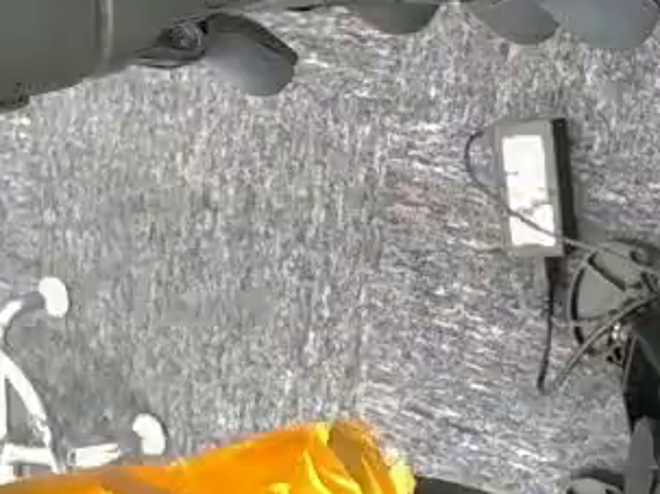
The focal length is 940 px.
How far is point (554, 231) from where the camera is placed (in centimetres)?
70.8

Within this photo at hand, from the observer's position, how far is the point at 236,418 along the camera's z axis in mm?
966

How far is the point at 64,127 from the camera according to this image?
103.3 centimetres

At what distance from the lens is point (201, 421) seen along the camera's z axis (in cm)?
99.6

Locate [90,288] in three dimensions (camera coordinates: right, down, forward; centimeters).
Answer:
(-26.1, 4.6, 105.7)

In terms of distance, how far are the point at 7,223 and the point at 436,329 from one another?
571mm

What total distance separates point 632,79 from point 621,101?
0.018 metres

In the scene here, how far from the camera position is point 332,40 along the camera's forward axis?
813mm

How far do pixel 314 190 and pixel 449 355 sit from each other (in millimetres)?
193

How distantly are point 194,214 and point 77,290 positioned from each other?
0.211 m

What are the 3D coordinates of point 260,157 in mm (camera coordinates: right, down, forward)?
(-63, -83, 883)

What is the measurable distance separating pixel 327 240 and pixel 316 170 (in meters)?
0.064

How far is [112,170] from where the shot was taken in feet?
3.289

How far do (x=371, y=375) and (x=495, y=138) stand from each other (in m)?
0.255

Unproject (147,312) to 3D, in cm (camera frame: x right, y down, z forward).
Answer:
(-19.2, 7.0, 101.4)

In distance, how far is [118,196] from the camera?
1.004 meters

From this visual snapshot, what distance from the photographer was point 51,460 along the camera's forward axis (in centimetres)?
106.1

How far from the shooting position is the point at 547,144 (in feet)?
2.287
